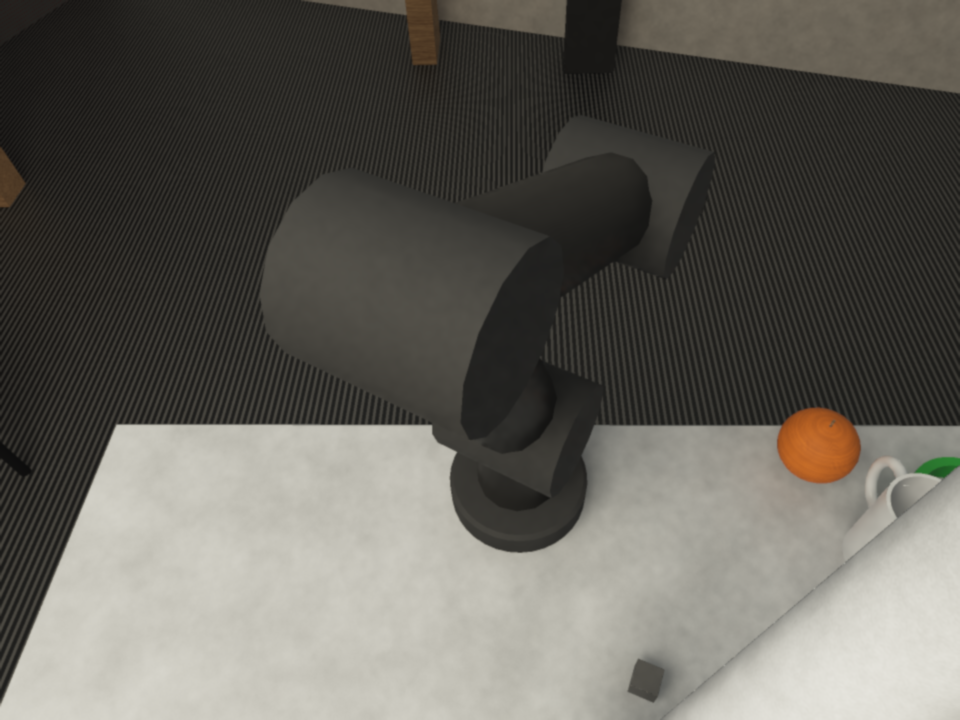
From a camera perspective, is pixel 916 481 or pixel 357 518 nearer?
pixel 916 481

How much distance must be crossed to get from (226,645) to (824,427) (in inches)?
22.91

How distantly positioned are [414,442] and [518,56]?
2.69 metres

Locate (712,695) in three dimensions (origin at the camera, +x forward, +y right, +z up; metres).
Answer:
(0.235, 0.079, -0.113)

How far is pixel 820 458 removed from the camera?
2.125 feet

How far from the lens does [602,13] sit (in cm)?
271.8

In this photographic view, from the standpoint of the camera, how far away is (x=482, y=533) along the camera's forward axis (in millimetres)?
646

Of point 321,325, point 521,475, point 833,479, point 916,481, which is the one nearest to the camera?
point 321,325

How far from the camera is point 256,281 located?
2.24 meters

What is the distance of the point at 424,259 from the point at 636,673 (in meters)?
0.43

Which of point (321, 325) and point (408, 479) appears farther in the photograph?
point (408, 479)

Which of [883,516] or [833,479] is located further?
[833,479]

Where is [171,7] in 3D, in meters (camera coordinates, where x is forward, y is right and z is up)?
(3.448, -1.527, 1.745)

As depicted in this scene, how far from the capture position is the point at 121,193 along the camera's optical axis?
2549 millimetres

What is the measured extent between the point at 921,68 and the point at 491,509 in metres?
2.95

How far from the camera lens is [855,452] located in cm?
65.0

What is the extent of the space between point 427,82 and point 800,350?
1865mm

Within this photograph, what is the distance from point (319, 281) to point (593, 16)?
2.80 m

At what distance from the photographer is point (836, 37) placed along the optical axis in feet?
8.94

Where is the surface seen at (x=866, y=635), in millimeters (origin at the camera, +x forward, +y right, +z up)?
(157, 87, -62)

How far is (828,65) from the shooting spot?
9.230ft

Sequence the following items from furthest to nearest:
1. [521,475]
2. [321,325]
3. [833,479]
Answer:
[833,479] → [521,475] → [321,325]

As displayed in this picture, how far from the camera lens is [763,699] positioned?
0.20 meters
